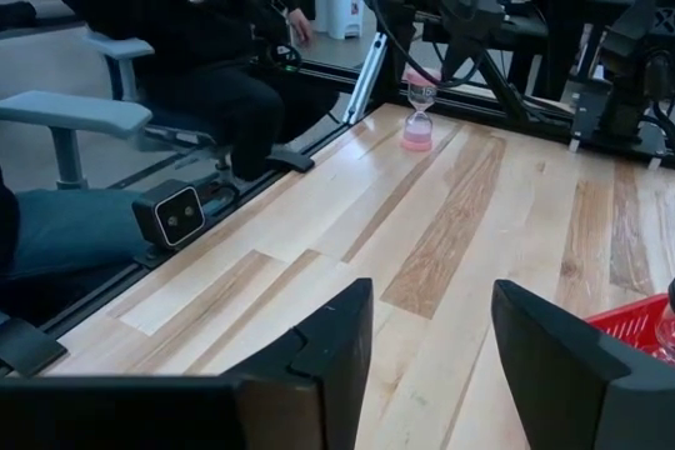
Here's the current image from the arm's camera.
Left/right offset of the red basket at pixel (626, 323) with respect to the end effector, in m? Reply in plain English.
The lateral shift required before the jaws line up with the red basket at pixel (626, 323) is 0.144 metres to the right.
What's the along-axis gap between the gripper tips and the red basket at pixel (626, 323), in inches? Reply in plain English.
The forward offset of the red basket at pixel (626, 323) from the gripper's fingertips along the gripper's axis is 5.3 inches.
